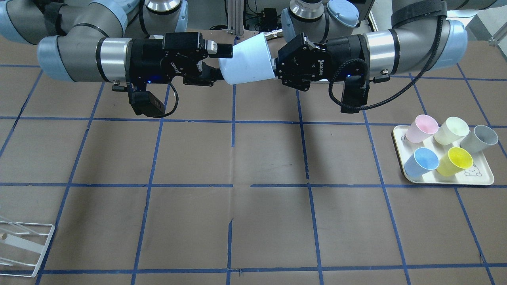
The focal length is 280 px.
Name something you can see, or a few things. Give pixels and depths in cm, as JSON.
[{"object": "cream plastic tray", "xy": [429, 160], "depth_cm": 87.0}, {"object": "pale green plastic cup", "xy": [454, 128], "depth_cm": 94.0}, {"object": "pink plastic cup", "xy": [424, 126], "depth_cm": 94.1}, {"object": "grey plastic cup", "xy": [476, 140], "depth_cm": 89.8}, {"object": "aluminium frame post", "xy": [235, 8], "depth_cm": 109.2}, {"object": "yellow plastic cup", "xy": [456, 160], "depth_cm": 88.3}]
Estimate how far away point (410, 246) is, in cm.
78.4
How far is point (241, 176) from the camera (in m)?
0.867
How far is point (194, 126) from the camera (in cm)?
94.9
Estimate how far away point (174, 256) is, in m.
0.744
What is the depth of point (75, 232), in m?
0.762
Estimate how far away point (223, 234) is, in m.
0.775
